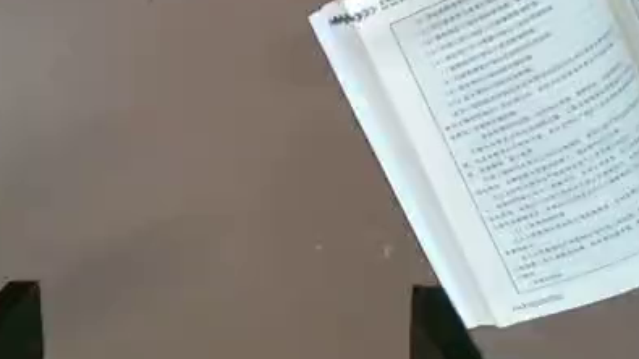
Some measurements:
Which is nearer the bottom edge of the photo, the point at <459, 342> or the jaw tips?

The point at <459, 342>.

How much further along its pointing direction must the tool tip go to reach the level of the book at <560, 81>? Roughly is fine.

~21 centimeters.

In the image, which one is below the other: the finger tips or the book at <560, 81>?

The finger tips.

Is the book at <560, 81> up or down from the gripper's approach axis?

Up.

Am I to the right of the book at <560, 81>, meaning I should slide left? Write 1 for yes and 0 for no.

0

